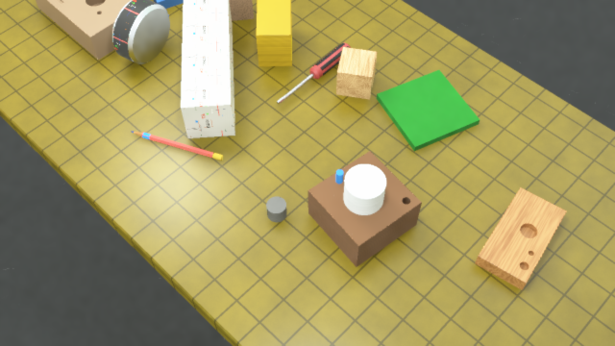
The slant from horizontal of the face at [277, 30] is 3 degrees.
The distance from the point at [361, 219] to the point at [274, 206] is 11.0 cm.
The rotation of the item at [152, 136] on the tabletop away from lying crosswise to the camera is 19 degrees.
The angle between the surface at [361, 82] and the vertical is 0 degrees.
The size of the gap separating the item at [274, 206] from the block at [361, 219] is 2.6 cm.
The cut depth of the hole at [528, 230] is 0.9 cm.
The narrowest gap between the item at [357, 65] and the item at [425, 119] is 0.8 cm.
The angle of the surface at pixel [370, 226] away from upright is 90 degrees.
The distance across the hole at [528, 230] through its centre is 2.0 cm.
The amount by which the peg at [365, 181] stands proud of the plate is 3.4 cm.
